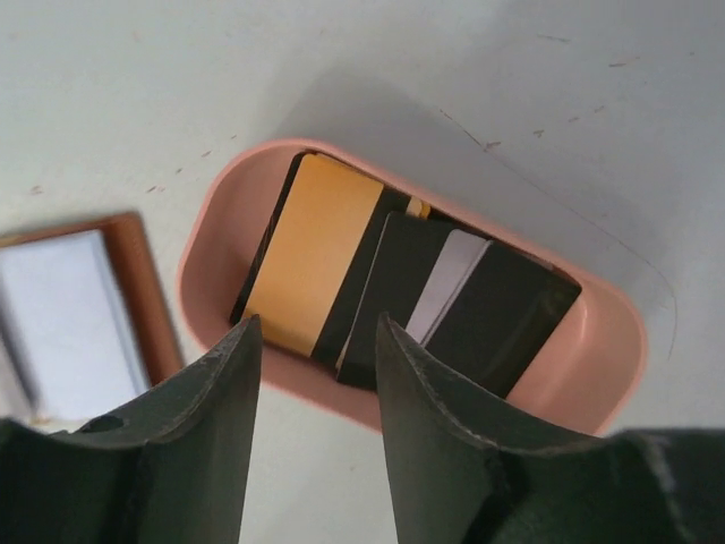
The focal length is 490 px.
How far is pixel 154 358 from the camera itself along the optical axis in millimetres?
242

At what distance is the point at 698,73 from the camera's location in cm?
21.4

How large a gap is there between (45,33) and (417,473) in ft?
0.768

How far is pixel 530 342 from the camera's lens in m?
0.236

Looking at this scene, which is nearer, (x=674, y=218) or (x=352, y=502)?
(x=674, y=218)

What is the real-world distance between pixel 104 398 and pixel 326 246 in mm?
148

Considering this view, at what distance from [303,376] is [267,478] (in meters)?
0.090

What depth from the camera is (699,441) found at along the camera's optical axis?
0.112 ft

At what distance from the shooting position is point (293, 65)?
20.8 cm

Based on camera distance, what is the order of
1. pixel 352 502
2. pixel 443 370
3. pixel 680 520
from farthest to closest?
1. pixel 352 502
2. pixel 443 370
3. pixel 680 520

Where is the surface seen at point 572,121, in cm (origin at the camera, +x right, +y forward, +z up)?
(9.0, 21.8, 6.5)

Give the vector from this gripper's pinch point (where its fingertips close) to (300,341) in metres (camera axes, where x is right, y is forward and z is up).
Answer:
(-0.015, 0.074, -0.015)

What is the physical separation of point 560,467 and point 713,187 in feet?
0.782

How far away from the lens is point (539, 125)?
21.8cm

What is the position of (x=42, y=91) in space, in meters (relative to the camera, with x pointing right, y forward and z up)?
(-0.144, 0.207, 0.082)

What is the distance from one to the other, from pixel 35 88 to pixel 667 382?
0.334m

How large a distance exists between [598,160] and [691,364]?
11.5 cm

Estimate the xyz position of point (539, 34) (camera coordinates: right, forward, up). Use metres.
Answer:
(0.073, 0.208, 0.098)

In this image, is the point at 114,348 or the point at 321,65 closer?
the point at 321,65

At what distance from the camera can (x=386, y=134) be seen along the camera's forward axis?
217mm

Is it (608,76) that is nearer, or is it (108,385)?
(608,76)

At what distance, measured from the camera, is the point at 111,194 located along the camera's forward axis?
0.221 m

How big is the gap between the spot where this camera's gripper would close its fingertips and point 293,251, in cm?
6.8

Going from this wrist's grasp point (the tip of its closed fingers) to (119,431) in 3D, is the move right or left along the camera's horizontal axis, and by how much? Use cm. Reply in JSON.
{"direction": "left", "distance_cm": 2.0}

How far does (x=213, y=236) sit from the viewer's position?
0.197 m

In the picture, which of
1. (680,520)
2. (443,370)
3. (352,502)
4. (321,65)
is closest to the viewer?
(680,520)

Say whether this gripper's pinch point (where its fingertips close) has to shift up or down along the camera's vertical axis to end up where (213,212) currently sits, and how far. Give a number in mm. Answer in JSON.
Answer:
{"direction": "up", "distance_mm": 40}
